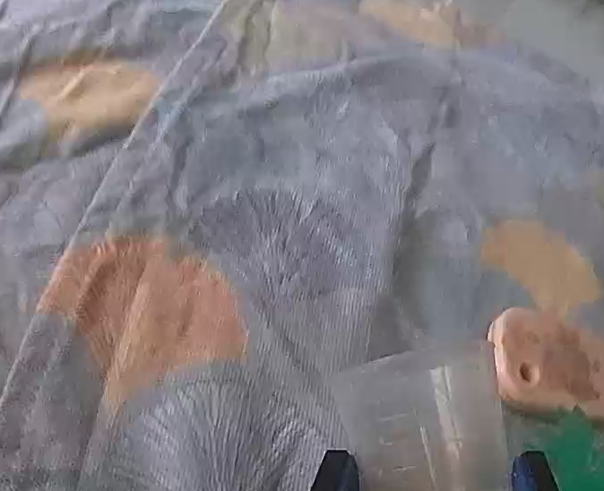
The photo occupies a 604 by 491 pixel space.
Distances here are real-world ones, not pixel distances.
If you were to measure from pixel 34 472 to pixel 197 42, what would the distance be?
160 millimetres

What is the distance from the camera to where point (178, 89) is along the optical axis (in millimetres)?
185

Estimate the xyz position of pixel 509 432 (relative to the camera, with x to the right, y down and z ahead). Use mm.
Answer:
(59, 54, 145)

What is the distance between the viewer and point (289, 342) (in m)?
0.143

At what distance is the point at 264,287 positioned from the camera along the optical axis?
0.495ft

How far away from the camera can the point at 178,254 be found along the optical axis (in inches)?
5.87

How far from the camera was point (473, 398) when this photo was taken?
12.1 cm

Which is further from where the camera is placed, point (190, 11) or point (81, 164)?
point (190, 11)

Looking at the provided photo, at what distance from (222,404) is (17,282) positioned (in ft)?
0.208

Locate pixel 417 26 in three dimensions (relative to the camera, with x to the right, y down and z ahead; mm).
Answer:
(53, -114, 263)

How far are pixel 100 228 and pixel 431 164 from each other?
0.120 meters

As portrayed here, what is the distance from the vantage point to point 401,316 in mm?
158

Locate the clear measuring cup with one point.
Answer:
(424,440)

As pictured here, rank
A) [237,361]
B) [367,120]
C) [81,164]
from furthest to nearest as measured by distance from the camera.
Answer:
[367,120], [81,164], [237,361]

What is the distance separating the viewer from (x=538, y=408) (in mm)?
146

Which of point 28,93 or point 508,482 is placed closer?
point 508,482

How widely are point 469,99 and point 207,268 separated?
152mm

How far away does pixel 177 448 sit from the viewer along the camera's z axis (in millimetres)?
119
